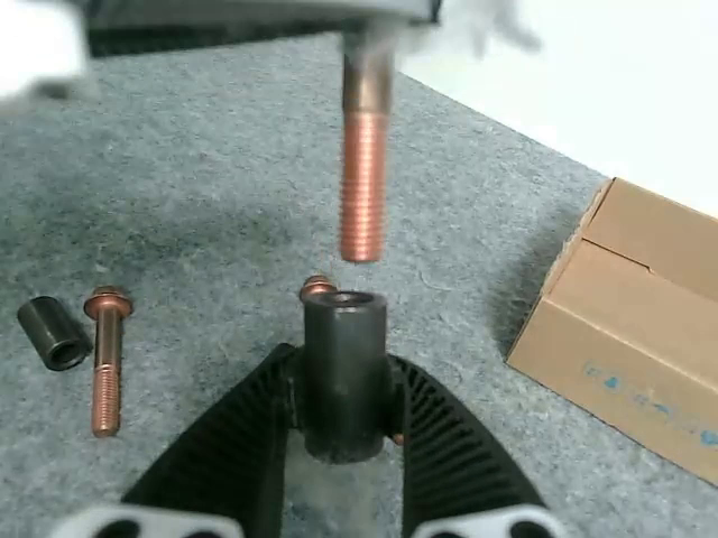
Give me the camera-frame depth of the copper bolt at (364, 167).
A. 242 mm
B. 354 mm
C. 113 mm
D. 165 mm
C
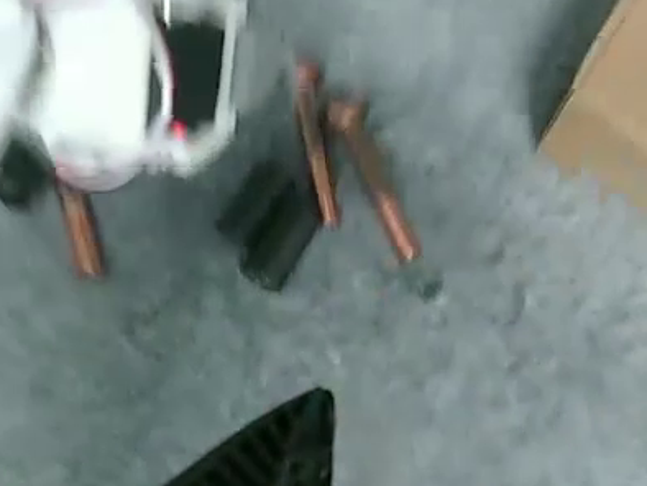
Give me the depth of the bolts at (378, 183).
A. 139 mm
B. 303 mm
B
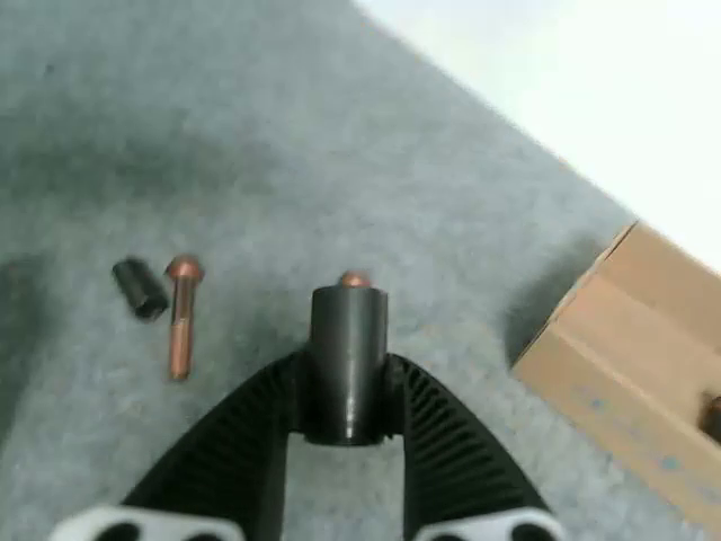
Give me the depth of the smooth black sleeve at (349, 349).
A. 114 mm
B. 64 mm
A
